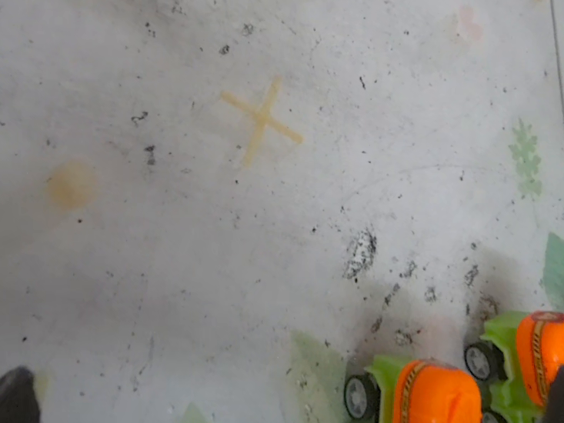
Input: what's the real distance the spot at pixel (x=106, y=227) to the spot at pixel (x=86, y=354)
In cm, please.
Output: Straight line: 3 cm.
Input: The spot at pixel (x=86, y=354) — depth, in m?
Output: I'd say 0.15 m.
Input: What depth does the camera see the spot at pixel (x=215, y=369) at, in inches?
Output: 7 in or so.
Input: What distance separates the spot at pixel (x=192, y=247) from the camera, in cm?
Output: Around 16 cm.
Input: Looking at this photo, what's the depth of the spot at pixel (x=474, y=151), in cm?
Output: 22 cm.
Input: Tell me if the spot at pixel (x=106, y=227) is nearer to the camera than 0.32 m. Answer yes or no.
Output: yes
